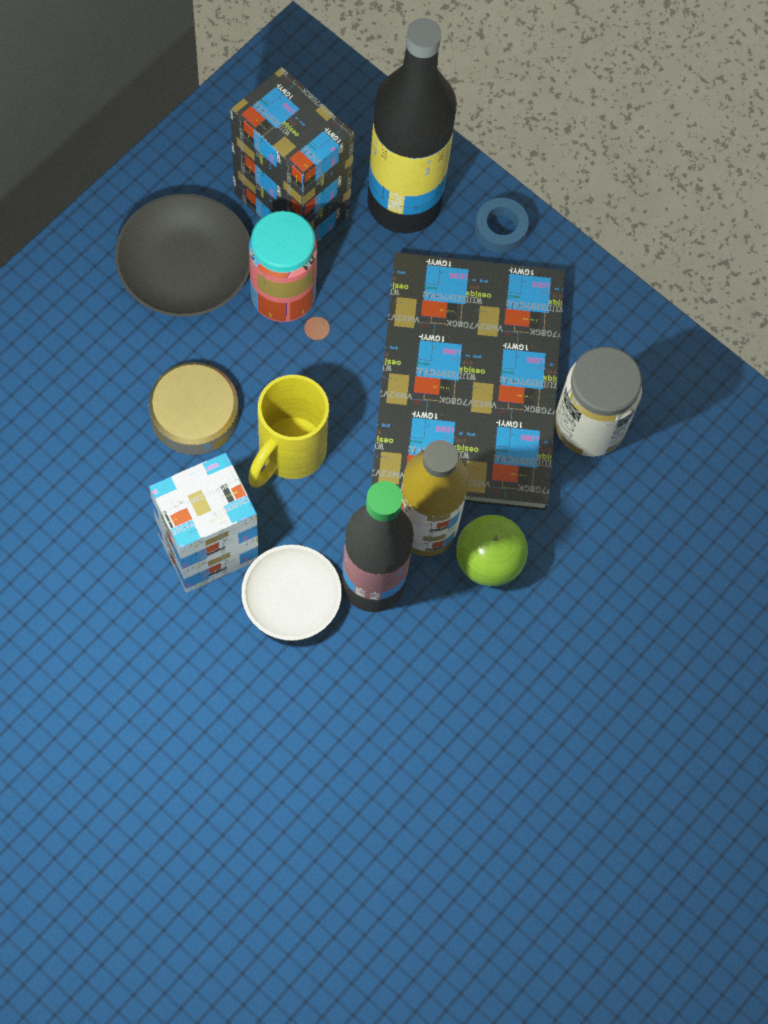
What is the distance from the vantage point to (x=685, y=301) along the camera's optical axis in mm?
2970

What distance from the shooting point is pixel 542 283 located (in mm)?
1973

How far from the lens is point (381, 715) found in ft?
6.022

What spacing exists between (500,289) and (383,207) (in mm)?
142

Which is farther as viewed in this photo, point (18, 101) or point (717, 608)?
point (18, 101)

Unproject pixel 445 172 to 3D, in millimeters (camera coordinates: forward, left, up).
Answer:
(1935, -60, 330)

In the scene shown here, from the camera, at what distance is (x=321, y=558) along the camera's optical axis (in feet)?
6.086

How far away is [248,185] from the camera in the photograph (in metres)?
1.963

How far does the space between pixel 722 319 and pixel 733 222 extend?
0.165 meters

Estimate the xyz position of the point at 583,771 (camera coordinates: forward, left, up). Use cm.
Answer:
(182.6, -18.3, -23.8)

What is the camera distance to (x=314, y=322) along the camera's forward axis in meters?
1.965

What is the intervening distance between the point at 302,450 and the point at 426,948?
1.527ft

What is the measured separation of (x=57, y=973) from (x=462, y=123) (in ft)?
5.578

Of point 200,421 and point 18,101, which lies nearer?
point 200,421

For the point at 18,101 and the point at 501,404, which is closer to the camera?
the point at 501,404

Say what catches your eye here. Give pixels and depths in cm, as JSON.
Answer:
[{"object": "jar", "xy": [598, 401], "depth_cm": 182.8}]

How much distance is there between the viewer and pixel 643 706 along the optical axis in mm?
1850

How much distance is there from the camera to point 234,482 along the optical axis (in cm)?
176.5
